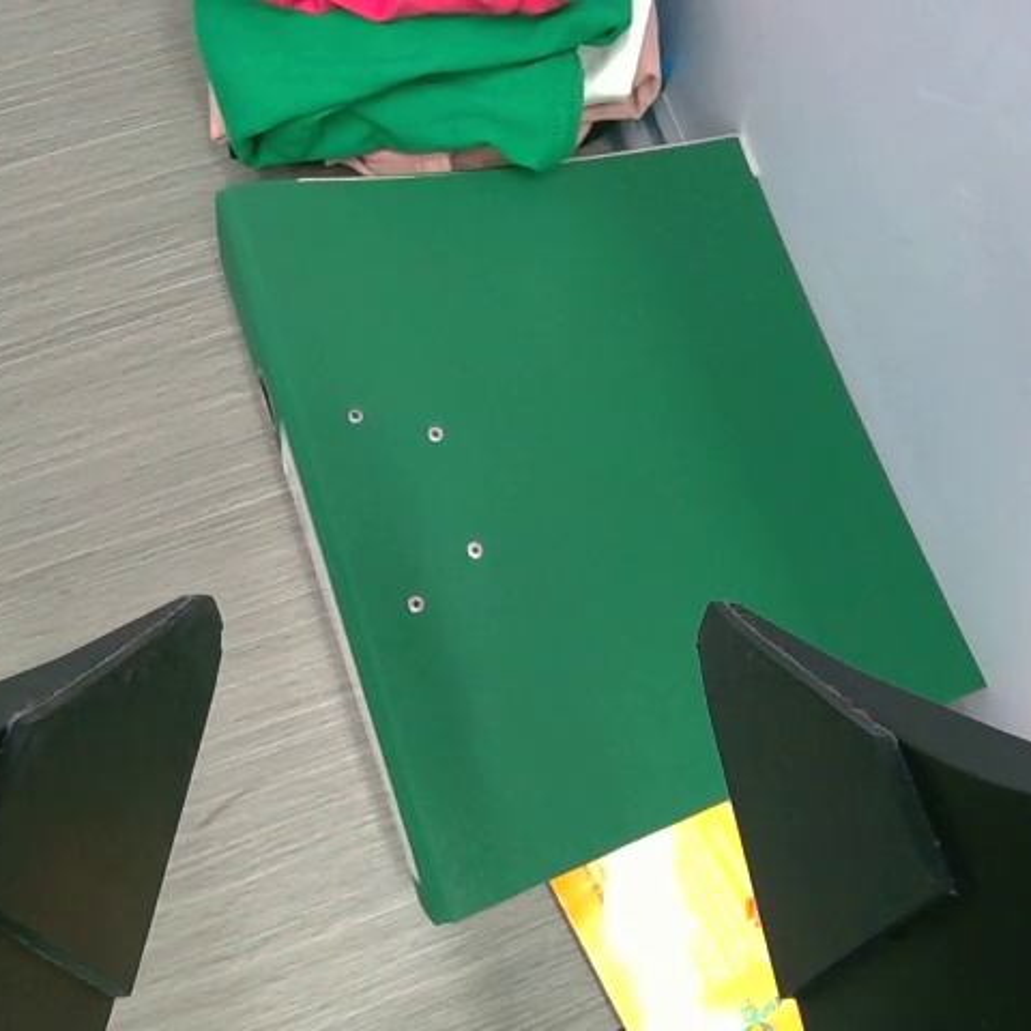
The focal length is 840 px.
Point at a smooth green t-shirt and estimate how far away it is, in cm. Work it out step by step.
Position in the image: (310, 86)
Edge pixels: (211, 83), (581, 83)
Apparent span = 581 − 211 = 370 px
True span ≈ 16.7 cm
Depth = focal length × true span ÷ apparent span = 840 × 16.7 ÷ 370 = 37.9 cm
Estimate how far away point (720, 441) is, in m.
0.389
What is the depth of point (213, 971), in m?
0.376
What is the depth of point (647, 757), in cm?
34.3
